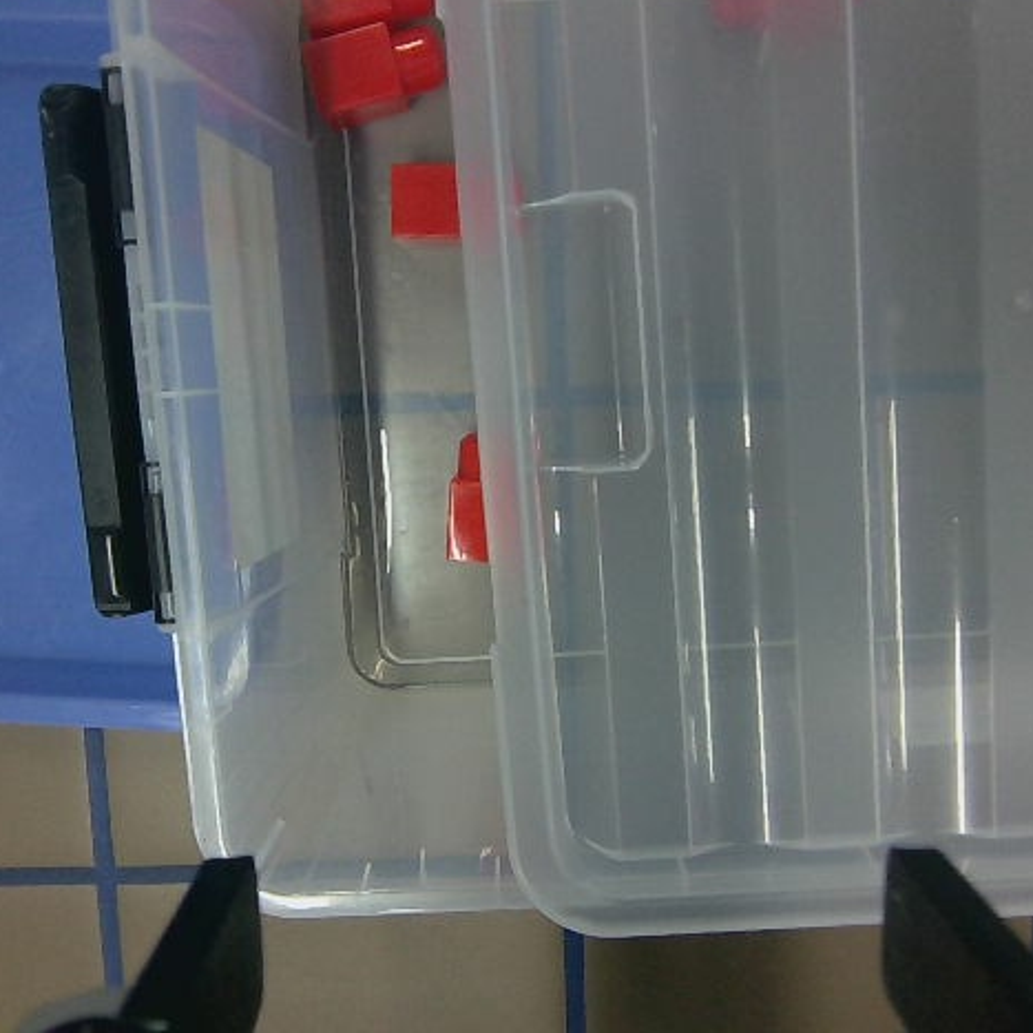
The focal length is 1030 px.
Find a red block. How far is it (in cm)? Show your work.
Pixel: (370, 71)
Endpoints: (312, 89), (444, 51)
Span in the image = √((444 - 312)² + (89 - 51)²) = 137 px
Real span ≈ 5.8 cm
Depth = focal length × real span / span in the image = 1030 × 5.8 / 137 = 43.6 cm
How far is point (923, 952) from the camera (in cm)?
13.2
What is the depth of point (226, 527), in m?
0.343
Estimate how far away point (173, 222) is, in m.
0.315
